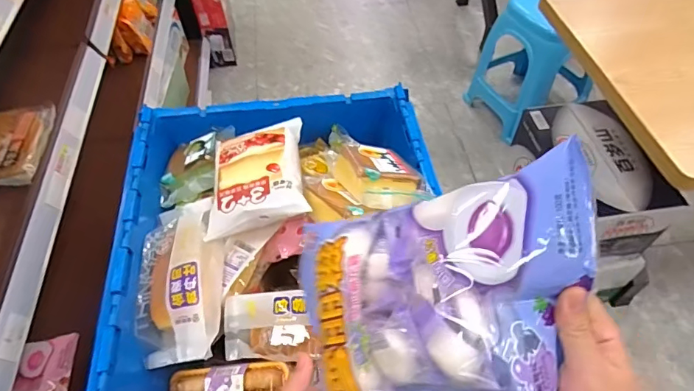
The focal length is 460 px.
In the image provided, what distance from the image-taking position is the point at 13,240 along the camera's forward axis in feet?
2.33

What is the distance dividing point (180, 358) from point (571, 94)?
2015 mm

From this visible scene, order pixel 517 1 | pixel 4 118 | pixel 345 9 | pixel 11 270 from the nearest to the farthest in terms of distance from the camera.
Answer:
pixel 11 270 < pixel 4 118 < pixel 517 1 < pixel 345 9

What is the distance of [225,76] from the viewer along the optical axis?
221.7 cm

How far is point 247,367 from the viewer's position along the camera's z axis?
0.57 m

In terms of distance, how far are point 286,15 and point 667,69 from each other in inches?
86.39

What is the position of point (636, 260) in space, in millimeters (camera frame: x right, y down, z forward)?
(798, 179, 1252)

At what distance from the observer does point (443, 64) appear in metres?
2.18

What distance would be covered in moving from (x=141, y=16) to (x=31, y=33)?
0.43m

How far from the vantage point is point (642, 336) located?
1349 millimetres

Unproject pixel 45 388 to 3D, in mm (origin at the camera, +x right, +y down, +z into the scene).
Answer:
(-542, 347, 819)

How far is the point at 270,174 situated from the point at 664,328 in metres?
1.43

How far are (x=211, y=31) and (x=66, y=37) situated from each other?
3.446 feet

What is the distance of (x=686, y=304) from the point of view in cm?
143.8

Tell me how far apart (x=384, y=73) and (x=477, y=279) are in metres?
2.05

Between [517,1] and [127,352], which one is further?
[517,1]

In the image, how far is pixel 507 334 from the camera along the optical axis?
24.7cm

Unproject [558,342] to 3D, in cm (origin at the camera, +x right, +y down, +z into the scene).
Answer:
(12.0, 8.4, 25.8)

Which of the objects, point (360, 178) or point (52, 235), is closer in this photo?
point (360, 178)

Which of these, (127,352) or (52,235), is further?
(52,235)

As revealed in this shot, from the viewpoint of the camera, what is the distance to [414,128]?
0.69m

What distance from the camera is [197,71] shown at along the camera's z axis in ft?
6.74

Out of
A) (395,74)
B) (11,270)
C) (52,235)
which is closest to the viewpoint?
(11,270)
